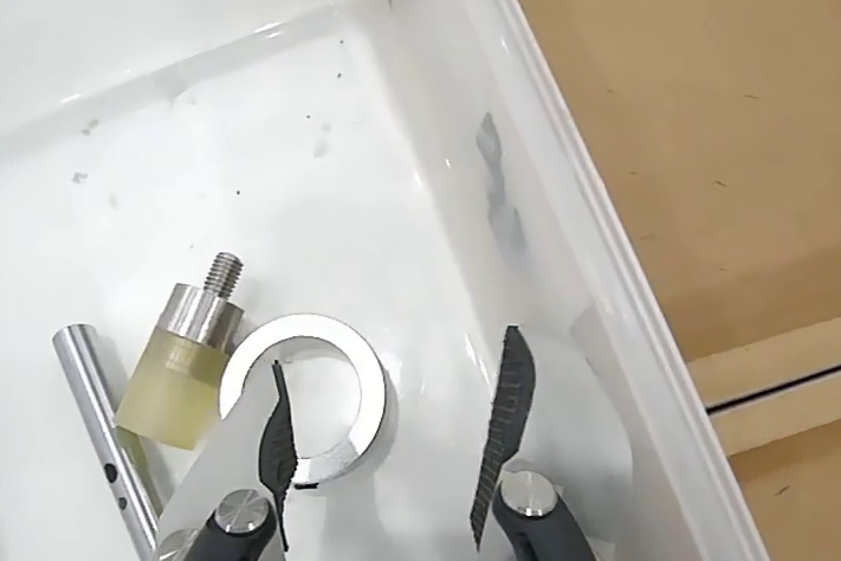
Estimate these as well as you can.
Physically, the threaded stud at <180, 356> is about 0.060 m in length.
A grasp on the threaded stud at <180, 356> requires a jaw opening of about 0.023 m.
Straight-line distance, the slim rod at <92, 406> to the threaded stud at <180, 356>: 0.040 m.
